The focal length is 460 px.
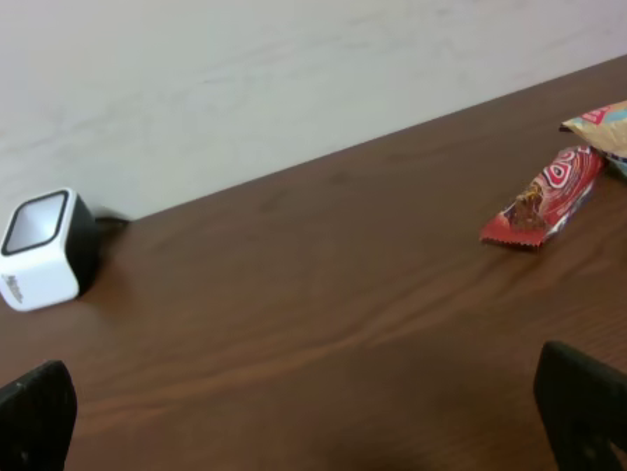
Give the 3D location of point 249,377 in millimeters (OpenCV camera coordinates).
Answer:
(-46, 102, 327)

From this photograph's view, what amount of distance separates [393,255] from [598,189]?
18.5 centimetres

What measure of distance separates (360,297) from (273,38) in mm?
337

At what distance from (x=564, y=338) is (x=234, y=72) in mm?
442

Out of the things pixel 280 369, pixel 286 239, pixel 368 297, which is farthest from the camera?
pixel 286 239

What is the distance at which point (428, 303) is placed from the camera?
34.3cm

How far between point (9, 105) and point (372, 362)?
511 mm

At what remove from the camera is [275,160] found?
23.83 inches

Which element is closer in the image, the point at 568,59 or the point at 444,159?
the point at 444,159

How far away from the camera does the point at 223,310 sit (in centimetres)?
40.1

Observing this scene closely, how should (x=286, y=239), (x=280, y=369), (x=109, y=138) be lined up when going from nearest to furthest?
(x=280, y=369) < (x=286, y=239) < (x=109, y=138)

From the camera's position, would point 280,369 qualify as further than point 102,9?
No

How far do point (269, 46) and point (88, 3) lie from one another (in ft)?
0.668

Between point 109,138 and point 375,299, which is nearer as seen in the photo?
point 375,299

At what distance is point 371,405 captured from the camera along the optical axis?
11.15 inches

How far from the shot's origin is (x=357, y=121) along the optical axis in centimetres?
59.9

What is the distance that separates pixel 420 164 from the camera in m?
0.526

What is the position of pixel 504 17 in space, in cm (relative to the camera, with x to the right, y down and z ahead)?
(23.8, -27.2, 57.1)

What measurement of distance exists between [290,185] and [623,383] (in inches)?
20.09

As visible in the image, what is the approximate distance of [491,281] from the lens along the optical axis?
0.345 metres

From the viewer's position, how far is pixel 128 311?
1.437 feet

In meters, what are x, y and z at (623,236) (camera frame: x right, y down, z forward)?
(0.231, 0.000, 0.347)

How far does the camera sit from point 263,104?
1.859ft
